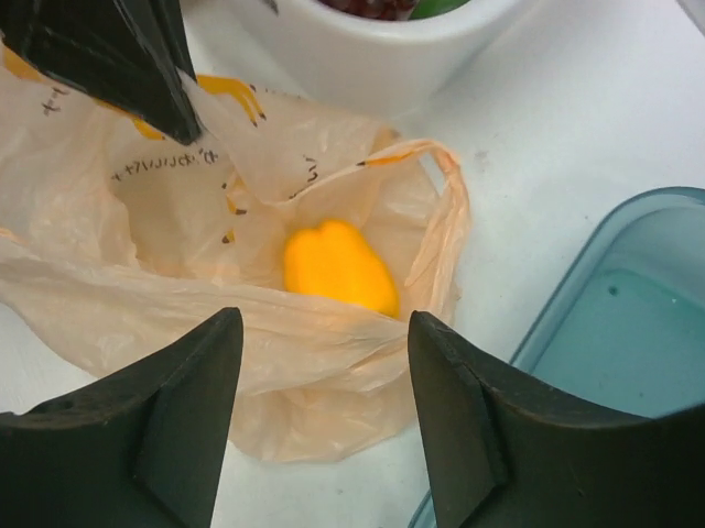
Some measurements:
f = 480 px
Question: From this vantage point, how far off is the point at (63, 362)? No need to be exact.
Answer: 36 cm

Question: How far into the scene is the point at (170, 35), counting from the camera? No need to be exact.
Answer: 21 cm

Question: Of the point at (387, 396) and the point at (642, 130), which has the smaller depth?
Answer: The point at (387, 396)

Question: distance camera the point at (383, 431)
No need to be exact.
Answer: 36 cm

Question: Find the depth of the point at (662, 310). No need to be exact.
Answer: 40 cm

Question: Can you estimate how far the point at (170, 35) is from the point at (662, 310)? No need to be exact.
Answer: 41 cm

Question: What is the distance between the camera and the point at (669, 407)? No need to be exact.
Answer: 38 cm

